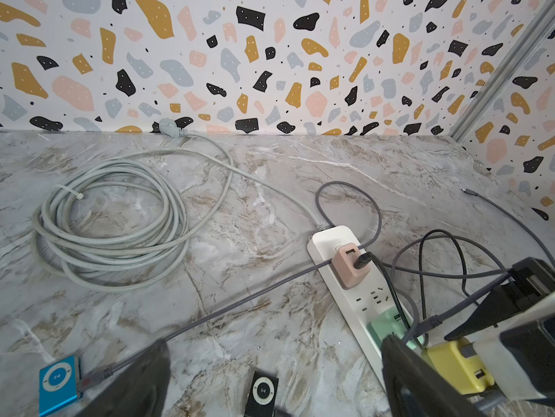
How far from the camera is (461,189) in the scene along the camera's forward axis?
0.57m

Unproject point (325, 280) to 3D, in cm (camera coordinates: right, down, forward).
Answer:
(7.0, 9.8, 33.5)

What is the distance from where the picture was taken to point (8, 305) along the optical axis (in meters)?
0.26

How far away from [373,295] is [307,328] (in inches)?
3.88

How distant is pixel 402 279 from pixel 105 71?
595 mm

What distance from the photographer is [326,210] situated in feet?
1.46

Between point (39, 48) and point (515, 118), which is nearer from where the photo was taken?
point (39, 48)

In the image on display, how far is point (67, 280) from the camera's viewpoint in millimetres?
282

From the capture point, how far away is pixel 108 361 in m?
0.24

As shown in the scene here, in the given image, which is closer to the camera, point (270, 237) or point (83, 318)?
point (83, 318)

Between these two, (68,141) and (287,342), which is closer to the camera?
(287,342)

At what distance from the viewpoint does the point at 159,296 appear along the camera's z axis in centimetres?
29.2

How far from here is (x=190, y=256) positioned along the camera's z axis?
336 mm

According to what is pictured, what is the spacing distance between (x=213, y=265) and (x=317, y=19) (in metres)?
0.47

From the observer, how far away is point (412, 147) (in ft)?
2.16

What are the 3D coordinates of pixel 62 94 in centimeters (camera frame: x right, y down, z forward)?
(-37.2, -18.4, 40.6)

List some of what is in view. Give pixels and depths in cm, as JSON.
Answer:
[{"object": "counter", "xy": [269, 201], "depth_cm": 43.3}]

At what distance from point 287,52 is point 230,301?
1.481 ft
